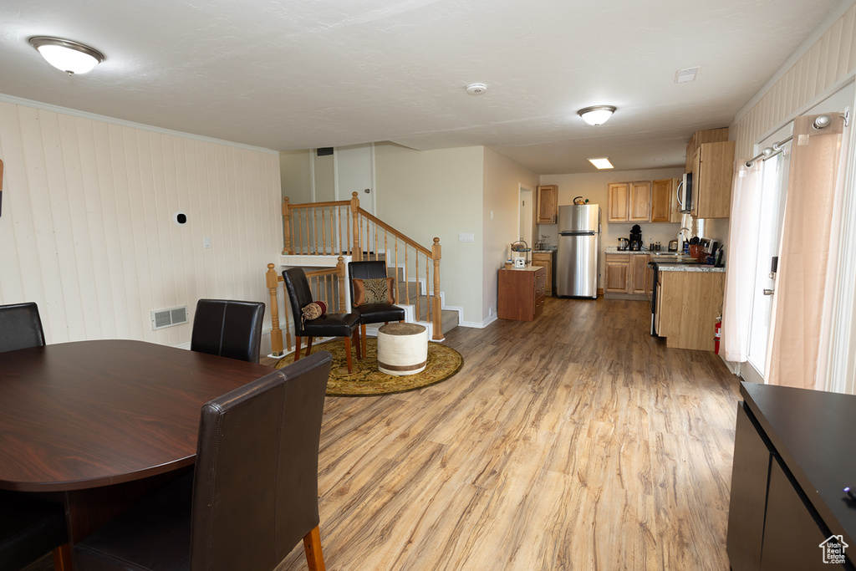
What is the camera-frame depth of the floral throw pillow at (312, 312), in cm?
397.5
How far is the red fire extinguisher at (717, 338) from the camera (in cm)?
444.5
